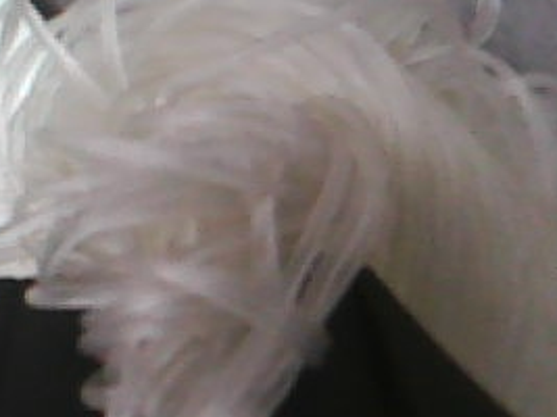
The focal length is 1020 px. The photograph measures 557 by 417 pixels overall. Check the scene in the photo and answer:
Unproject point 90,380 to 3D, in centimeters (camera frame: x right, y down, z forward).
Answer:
(-1.7, 1.5, 9.2)

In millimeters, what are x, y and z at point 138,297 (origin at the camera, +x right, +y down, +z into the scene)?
(-13, 9, 100)

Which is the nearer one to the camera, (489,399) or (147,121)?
(489,399)

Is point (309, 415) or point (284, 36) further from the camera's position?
point (284, 36)

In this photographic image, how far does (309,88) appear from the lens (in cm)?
14.3

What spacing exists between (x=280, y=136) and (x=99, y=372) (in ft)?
0.141

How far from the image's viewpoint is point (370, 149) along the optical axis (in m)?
0.130

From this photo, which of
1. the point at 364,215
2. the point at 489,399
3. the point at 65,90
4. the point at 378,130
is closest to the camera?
the point at 489,399

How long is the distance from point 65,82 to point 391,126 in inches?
2.19

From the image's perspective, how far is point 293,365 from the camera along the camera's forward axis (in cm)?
9.8

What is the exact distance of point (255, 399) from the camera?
95 millimetres

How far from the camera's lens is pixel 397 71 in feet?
0.494

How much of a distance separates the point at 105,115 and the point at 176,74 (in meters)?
0.012

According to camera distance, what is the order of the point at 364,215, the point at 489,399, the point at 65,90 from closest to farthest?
the point at 489,399
the point at 364,215
the point at 65,90

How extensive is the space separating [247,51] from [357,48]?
0.053 ft

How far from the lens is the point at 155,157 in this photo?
0.121 meters

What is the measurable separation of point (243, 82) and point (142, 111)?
0.049ft

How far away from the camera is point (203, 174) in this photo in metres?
0.119

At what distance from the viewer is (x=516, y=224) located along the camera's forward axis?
0.163m

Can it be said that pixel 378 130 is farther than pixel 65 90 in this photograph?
No

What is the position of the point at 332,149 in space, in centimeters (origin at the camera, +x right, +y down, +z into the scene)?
(0.7, -0.7, 12.7)

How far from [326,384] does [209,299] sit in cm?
1.3

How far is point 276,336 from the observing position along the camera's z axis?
99 mm
